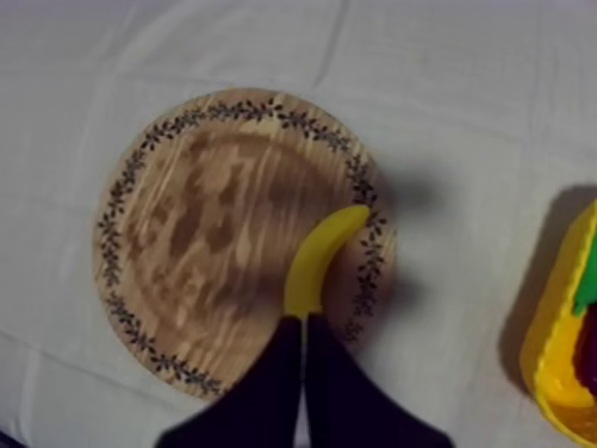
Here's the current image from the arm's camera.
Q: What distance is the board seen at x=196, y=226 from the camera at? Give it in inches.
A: Its depth is about 18 inches.
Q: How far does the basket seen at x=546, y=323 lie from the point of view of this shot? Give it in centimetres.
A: 32 centimetres from the camera.
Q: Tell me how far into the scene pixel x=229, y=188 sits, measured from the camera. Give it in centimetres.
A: Pixel x=229, y=188 sits about 45 centimetres away.
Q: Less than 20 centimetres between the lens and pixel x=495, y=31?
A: no
